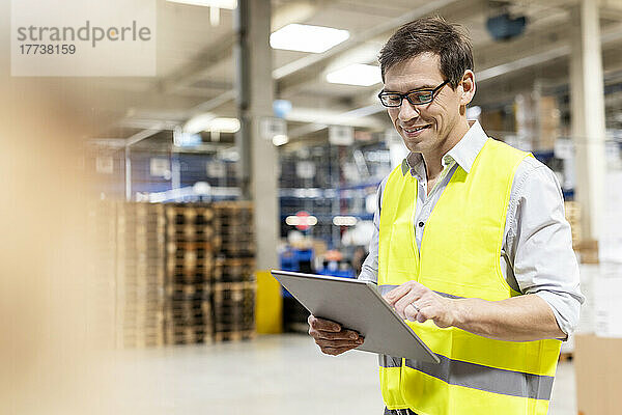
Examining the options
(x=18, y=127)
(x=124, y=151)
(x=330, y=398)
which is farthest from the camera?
(x=330, y=398)

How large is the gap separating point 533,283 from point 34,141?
1.23 metres

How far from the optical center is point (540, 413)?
4.74 feet

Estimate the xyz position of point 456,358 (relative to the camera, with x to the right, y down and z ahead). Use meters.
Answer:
(0.32, 0.33, 1.45)

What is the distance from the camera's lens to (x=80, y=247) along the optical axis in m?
1.77

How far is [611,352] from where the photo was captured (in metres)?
3.59

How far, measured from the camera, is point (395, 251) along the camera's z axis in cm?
159

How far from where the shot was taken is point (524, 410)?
1410 mm

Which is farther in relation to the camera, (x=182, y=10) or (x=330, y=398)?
(x=330, y=398)

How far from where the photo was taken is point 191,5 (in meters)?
4.64

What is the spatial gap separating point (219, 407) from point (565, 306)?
15.6 ft

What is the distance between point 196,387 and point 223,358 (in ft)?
5.64

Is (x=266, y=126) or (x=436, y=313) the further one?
(x=266, y=126)

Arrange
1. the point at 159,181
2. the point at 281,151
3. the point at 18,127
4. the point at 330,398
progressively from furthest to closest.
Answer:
the point at 281,151 → the point at 159,181 → the point at 330,398 → the point at 18,127

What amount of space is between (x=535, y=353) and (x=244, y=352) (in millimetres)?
7446

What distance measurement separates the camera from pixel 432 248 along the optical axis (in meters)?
1.48

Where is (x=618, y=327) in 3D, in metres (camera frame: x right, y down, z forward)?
(1.62, 0.63, 3.52)

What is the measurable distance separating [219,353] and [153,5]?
689 cm

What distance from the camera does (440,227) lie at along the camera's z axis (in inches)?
58.0

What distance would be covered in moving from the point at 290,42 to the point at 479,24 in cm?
316

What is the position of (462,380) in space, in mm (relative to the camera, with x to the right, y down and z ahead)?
(327, 371, 1441)

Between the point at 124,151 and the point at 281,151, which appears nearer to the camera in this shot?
the point at 124,151

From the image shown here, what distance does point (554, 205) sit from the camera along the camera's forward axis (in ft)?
4.46
